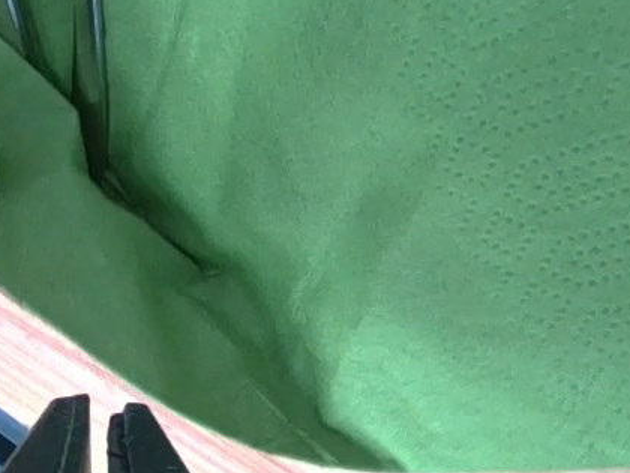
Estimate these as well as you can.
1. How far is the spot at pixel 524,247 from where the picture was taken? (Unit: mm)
roughly 151 millimetres
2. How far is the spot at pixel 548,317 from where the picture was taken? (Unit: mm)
roughly 155 millimetres
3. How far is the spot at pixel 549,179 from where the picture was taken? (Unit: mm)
roughly 144 millimetres
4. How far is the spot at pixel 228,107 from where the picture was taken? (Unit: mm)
roughly 169 millimetres
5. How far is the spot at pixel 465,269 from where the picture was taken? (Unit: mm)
roughly 158 millimetres
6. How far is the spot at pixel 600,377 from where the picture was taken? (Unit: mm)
roughly 156 millimetres
